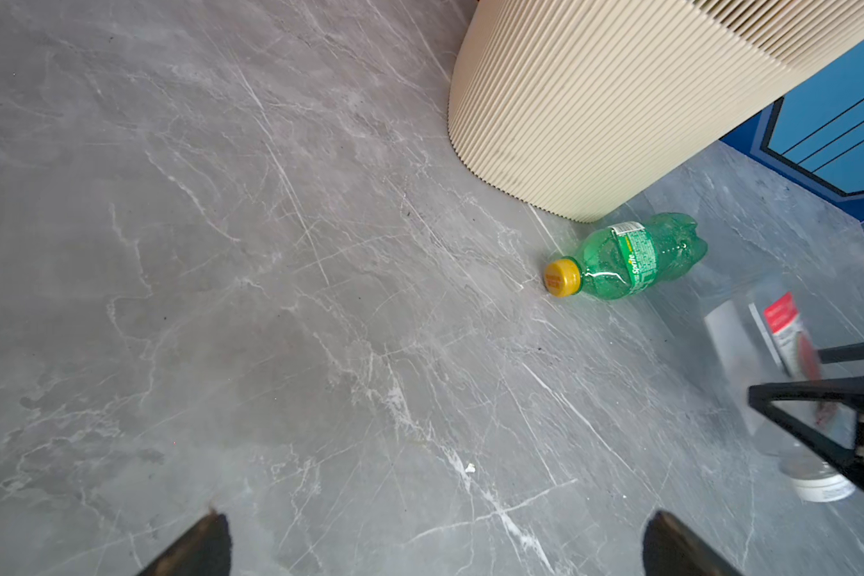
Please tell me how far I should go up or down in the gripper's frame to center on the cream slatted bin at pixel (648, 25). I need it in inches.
Up: 4.1 in
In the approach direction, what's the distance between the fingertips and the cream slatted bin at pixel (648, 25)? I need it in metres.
~0.229 m
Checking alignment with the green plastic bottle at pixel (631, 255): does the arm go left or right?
Right
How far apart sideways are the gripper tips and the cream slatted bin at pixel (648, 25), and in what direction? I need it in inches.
Right: 5.0 in
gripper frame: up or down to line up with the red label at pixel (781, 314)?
Down
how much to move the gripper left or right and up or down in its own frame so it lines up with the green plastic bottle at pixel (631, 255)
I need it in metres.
Right: 0.170 m and down: 0.053 m
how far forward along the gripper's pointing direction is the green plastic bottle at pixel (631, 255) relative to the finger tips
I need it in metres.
~0.283 m
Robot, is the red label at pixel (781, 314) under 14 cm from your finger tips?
No
